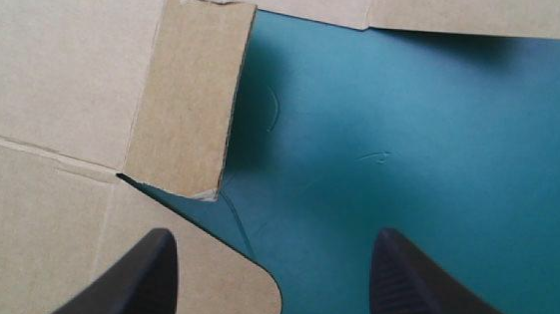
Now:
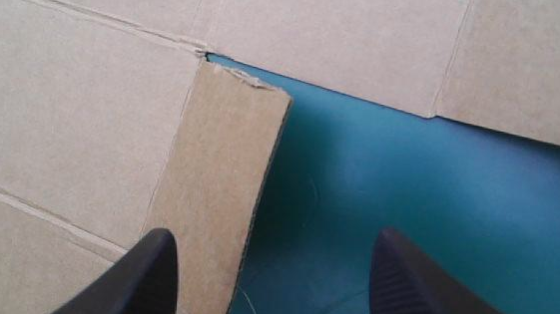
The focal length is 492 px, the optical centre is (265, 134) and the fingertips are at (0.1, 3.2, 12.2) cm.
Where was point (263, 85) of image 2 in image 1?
[229, 1]
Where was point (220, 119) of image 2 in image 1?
[192, 38]
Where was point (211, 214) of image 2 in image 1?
[194, 114]
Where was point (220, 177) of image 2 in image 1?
[199, 82]
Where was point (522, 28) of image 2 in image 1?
out of view
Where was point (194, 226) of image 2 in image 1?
[179, 129]
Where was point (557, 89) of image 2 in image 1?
out of view
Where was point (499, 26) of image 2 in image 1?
out of view
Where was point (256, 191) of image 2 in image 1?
[234, 82]
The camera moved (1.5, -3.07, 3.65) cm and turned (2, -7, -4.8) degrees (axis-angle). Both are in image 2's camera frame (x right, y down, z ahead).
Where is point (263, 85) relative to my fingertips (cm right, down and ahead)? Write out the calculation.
Match in image 1: (229, 1)
Lens distortion: small
With the camera's turn undone = (229, 1) rotated by (-2, 7, 4.8) degrees = (300, 19)
Parallax in y = 19 − 85 = -66 px
Pixels from centre = 19 − 134 = -115 px
Depth = (focal length × move down − pixels from centre × move ahead) / parallax = (492 × (-3.07) − (-115) × 3.65) / (-66) = (-1510.44 − (-419.75)) / (-66) = -1090.69 / (-66) = 16.5 cm
Right of the camera = (x − centre x) × depth / focal length = (263 − 265) × 16.5 / 492 = -0.1 cm
Down from the camera = (y − centre y) × depth / focal length = (85 − 134) × 16.5 / 492 = -1.6 cm
From the fingertips = (right, down, depth) − fingertips = (-0.1, -1.6, 16.5) − (0.1, 3.2, 12.2) = (-0.2, -4.8, 4.3) cm
If I closed now, would that point be between the fingertips? no
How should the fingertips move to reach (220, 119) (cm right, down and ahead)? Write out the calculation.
Match in image 1: (192, 38)
Lens distortion: small
With the camera's turn undone = (192, 38) rotated by (-2, 7, 4.8) degrees = (260, 53)
Parallax in y = 53 − 119 = -66 px
Pixels from centre = 53 − 134 = -81 px
Depth = (focal length × move down − pixels from centre × move ahead) / parallax = (492 × (-3.07) − (-81) × 3.65) / (-66) = (-1510.44 − (-295.65)) / (-66) = -1214.79 / (-66) = 18.4 cm
Right of the camera = (x − centre x) × depth / focal length = (220 − 265) × 18.4 / 492 = -1.7 cm
Down from the camera = (y − centre y) × depth / focal length = (119 − 134) × 18.4 / 492 = -0.6 cm
From the fingertips = (right, down, depth) − fingertips = (-1.7, -0.6, 18.4) − (0.1, 3.2, 12.2) = (-1.8, -3.8, 6.2) cm
If I closed now, would that point be between the fingertips? no
